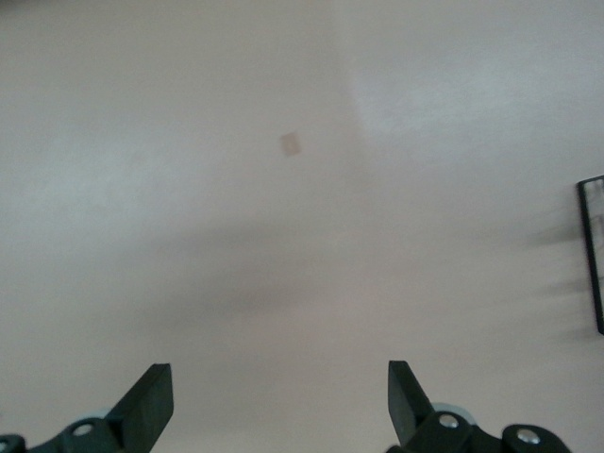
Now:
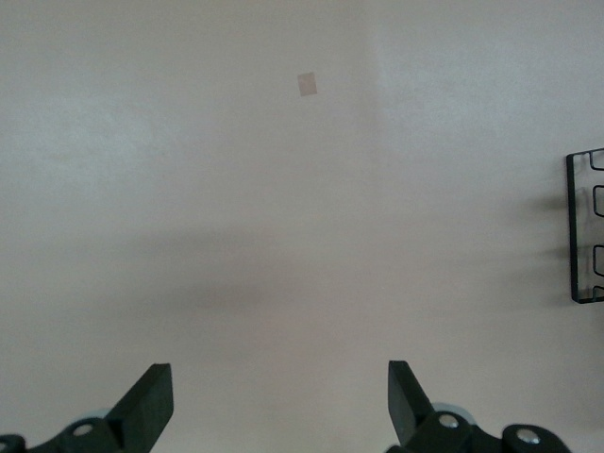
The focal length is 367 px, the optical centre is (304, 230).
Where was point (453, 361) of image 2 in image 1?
[477, 406]
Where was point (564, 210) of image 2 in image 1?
[580, 240]
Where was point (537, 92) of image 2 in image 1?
[532, 123]
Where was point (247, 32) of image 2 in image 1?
[225, 101]
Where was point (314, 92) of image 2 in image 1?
[299, 151]
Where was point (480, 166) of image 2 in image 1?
[481, 205]
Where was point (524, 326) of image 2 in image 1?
[549, 363]
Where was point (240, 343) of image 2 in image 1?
[256, 404]
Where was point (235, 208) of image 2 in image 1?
[235, 273]
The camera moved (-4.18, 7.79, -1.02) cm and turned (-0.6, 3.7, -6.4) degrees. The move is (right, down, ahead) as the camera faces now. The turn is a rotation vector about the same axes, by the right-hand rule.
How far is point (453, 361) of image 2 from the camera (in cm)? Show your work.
Match in image 1: (477, 406)
Lens distortion: small
Corrected for the turn = (477, 406) rotated by (0.6, -3.7, 6.4) degrees = (429, 413)
Parallax in y = 413 − 361 = 52 px
Pixels from centre = 413 − 230 = 183 px
Depth = (focal length × move down − pixels from centre × move ahead) / parallax = (367 × 7.79 − 183 × (-1.02)) / 52 = (2858.93 − (-186.66)) / 52 = 3045.59 / 52 = 58.6 cm
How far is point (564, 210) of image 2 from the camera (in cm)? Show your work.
Match in image 1: (580, 240)
Lens distortion: small
Corrected for the turn = (580, 240) rotated by (0.6, -3.7, 6.4) degrees = (542, 264)
Parallax in y = 264 − 210 = 54 px
Pixels from centre = 264 − 230 = 34 px
Depth = (focal length × move down − pixels from centre × move ahead) / parallax = (367 × 7.79 − 34 × (-1.02)) / 54 = (2858.93 − (-34.68)) / 54 = 2893.61 / 54 = 53.6 cm
